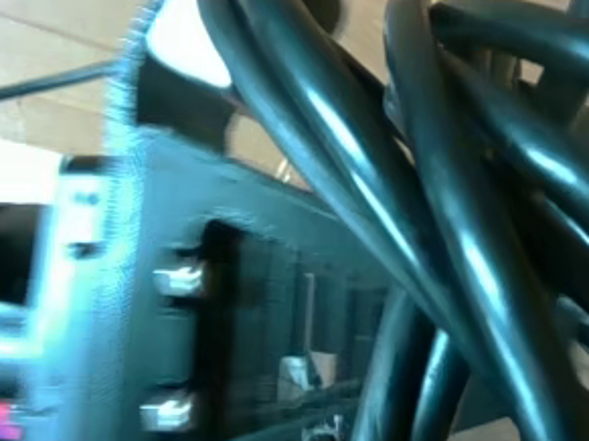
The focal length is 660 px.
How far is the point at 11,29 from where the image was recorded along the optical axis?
31.32 inches

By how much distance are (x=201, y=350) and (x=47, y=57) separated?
0.79 m

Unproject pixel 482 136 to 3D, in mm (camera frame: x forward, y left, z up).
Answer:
(75, -22, 10)

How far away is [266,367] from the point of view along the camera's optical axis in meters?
0.12

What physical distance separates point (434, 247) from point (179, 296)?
2.06 inches

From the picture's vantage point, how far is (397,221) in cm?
7.3

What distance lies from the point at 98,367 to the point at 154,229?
0.02 meters

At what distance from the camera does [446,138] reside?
0.07 m

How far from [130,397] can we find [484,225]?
0.07m

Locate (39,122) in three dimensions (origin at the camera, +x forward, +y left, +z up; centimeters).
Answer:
(82.5, 30.0, 11.7)

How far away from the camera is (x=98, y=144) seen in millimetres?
846

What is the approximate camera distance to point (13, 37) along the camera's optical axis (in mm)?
800

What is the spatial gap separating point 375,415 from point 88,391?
54 mm

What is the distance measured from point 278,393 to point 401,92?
6.6 cm

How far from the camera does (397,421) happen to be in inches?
2.91

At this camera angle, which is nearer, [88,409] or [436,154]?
[436,154]

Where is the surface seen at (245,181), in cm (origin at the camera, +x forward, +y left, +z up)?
(11.3, 0.8, 0.7)

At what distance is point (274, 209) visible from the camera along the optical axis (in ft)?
0.38

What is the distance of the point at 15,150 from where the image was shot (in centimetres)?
82.4
